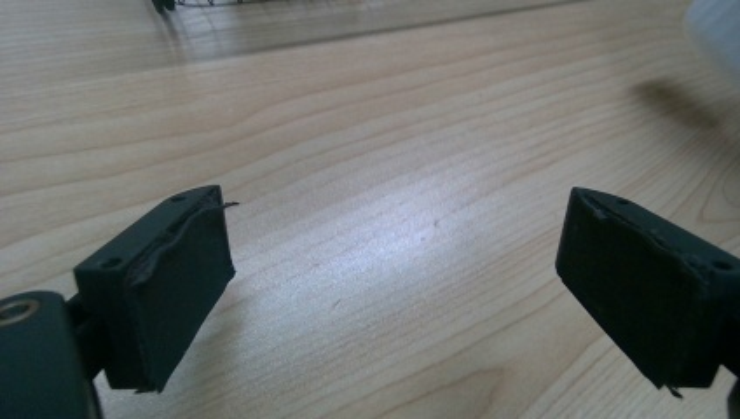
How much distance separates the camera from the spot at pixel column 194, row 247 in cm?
8.0 cm
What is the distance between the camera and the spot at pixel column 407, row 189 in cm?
15.3 cm
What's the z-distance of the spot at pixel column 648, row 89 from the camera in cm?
23.7 cm
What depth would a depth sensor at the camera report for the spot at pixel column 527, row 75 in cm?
21.3 cm
